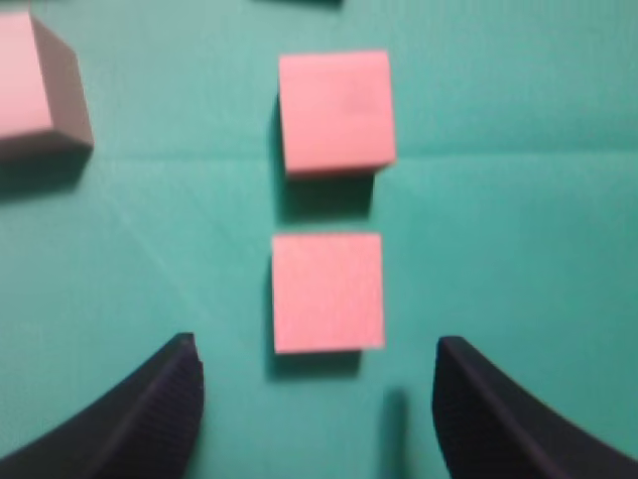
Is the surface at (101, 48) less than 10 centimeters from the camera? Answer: No.
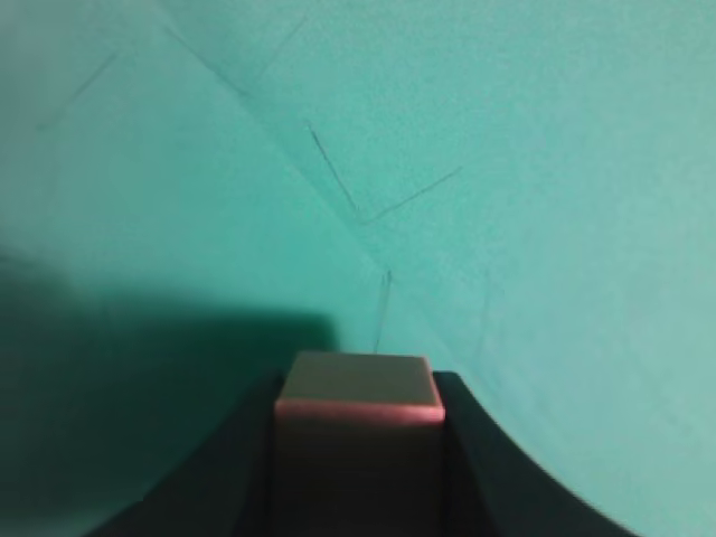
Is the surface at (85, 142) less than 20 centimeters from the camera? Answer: Yes.
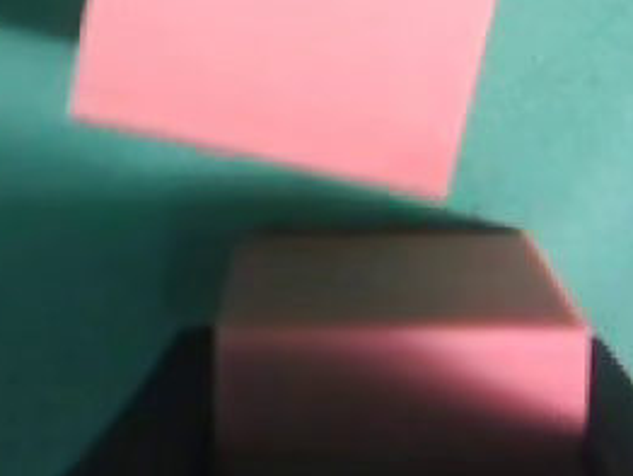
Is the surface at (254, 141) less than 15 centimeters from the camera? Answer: Yes.
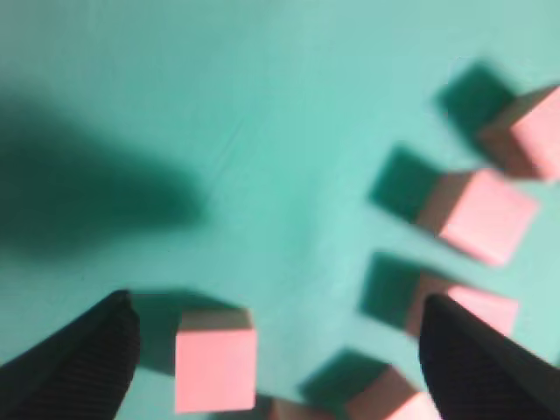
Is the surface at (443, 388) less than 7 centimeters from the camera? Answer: No.
